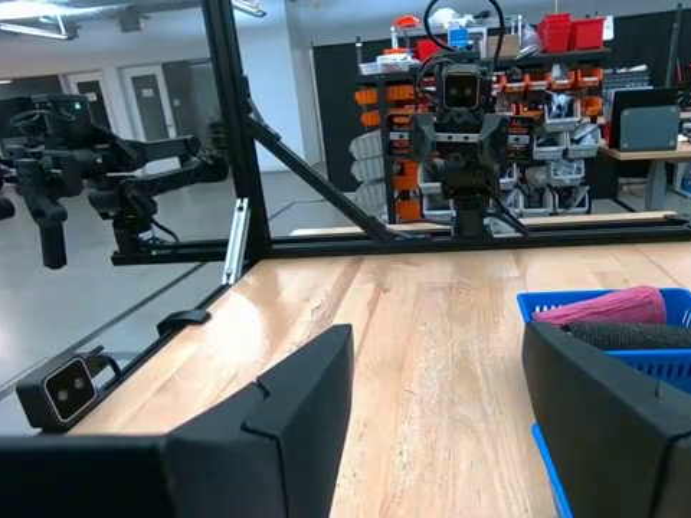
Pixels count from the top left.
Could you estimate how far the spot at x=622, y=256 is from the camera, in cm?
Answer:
Around 63.8 centimeters.
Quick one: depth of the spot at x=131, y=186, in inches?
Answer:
About 33.4 inches from the camera.
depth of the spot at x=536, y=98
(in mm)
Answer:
2108 millimeters or so.
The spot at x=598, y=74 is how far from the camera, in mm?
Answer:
Approximately 1983 millimeters.
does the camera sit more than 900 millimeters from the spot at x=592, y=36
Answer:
Yep
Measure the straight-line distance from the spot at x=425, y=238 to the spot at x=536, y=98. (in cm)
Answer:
~171.4 centimeters
